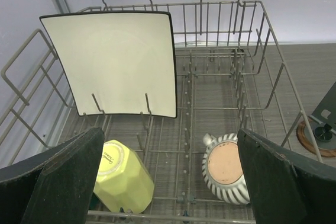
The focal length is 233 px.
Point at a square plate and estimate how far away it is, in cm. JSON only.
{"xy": [113, 58], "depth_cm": 41.0}
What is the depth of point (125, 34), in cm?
37.9
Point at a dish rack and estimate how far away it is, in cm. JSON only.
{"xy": [255, 56], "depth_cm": 66.2}
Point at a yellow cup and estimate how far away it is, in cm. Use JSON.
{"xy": [121, 177], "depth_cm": 29.6}
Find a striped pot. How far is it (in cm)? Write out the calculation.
Position in the image: (225, 168)
Edges: (216, 137), (229, 202)
Apparent size = sqrt((229 - 216)**2 + (202 - 137)**2) = 66 px
Real size ~ 9.3 cm
Depth = focal length * real size / apparent size = 233 * 9.3 / 66 = 32.8 cm
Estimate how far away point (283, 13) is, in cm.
67.1
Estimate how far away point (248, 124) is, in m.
0.512
